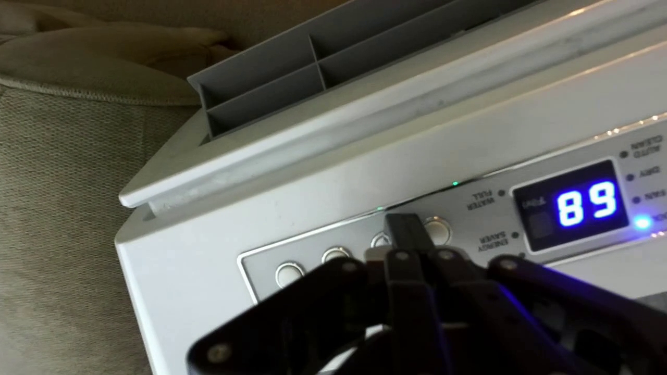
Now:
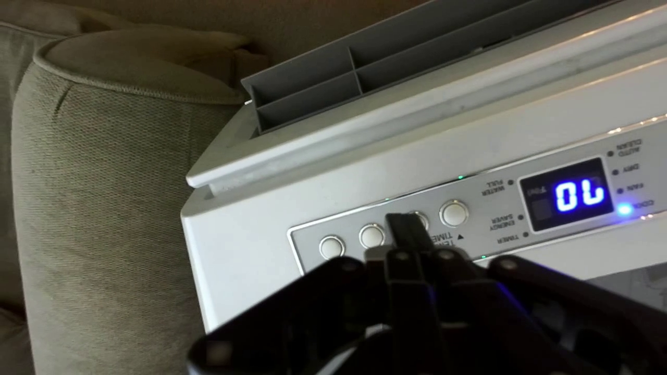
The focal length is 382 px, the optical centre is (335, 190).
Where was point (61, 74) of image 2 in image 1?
out of view
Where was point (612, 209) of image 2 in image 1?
[626, 223]
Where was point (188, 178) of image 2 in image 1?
[121, 197]
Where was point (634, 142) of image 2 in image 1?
[653, 140]
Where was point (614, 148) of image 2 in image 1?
[628, 147]
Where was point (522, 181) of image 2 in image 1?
[515, 191]
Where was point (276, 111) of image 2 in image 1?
[229, 113]
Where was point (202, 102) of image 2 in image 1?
[156, 104]
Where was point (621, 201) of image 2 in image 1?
[638, 212]
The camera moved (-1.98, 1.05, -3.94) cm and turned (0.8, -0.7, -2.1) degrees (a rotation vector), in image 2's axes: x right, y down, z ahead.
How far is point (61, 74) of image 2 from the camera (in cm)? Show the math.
Same point in image 1: out of view, so can't triangulate
Depth ≈ 36.7 cm
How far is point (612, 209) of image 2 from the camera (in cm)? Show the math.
Same point in image 1: (626, 223)
Lens distortion: small
Without the rotation = (626, 223) rotated by (-0.8, 0.7, 2.1) degrees = (632, 240)
Disparity in y = 240 − 209 = 31 px
Pixels from centre = 240 − 190 = 50 px
Depth = (focal length × move down − pixels from centre × move ahead) ÷ disparity = (382 × 1.05 − 50 × (-3.94)) ÷ 31 = (401.1 − (-197)) ÷ 31 = 598.1 ÷ 31 = 19.3 cm
